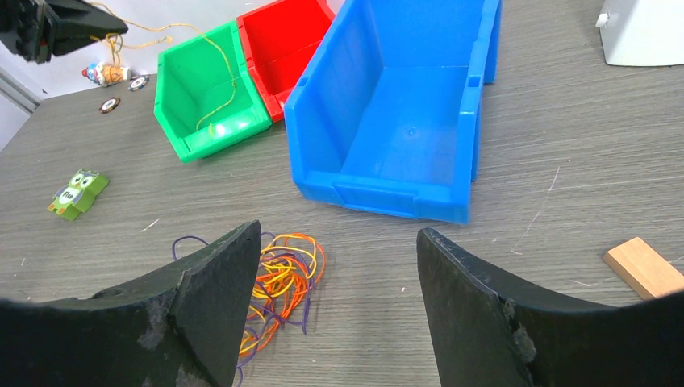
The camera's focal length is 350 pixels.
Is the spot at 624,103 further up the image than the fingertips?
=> yes
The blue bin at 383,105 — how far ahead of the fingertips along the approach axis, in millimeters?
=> 264 mm
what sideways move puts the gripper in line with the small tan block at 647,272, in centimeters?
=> 21.0 cm to the right
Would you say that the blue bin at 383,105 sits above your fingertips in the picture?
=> yes
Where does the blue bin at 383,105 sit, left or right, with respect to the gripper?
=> right
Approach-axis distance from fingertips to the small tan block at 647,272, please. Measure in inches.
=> 1.1 in
